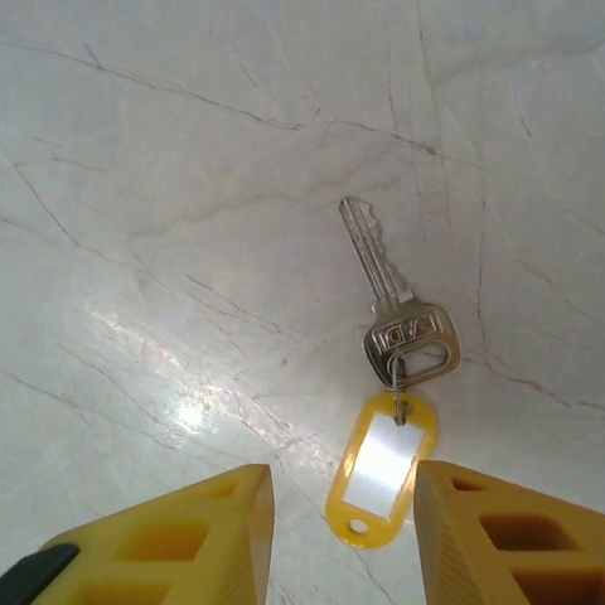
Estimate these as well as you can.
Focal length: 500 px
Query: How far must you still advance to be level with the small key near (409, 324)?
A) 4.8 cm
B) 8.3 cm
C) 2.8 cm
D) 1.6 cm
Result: A)
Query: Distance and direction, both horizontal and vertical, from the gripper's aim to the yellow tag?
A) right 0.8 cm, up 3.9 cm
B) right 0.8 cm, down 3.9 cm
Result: B)
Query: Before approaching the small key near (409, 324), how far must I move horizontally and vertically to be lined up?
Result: Right 1.8 cm, up 0.9 cm
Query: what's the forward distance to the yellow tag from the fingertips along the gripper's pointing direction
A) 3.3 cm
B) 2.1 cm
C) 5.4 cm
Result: A)
